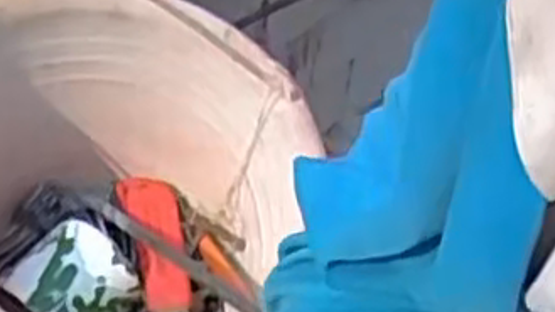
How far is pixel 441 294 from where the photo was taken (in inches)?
15.42

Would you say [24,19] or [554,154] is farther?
[24,19]

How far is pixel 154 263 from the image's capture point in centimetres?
68.7

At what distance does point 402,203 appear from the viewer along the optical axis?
38.2cm

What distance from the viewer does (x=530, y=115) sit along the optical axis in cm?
27.8

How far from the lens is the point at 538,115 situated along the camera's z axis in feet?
0.904

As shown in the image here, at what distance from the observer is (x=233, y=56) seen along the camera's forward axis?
2.192ft

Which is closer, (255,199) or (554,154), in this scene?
(554,154)

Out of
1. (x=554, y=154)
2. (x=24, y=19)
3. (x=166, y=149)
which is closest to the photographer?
(x=554, y=154)

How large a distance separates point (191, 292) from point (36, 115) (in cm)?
15.7

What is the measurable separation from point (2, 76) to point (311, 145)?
7.79 inches

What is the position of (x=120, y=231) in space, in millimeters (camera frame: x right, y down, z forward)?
(-102, 49, 724)

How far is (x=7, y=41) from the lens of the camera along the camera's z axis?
0.668 metres

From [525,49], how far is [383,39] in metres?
1.754

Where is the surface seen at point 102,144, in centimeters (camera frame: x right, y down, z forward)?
(-11.8, -0.8, 74.4)

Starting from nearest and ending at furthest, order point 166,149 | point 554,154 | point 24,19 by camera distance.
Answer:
1. point 554,154
2. point 24,19
3. point 166,149

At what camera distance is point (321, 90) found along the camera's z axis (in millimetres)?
2086

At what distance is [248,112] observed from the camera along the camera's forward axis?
0.680m

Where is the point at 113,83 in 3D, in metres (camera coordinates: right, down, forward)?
(-0.106, -0.047, 0.718)

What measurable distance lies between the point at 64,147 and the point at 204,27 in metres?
0.141

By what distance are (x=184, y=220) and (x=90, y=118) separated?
94 millimetres

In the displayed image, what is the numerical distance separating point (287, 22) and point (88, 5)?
1.108m
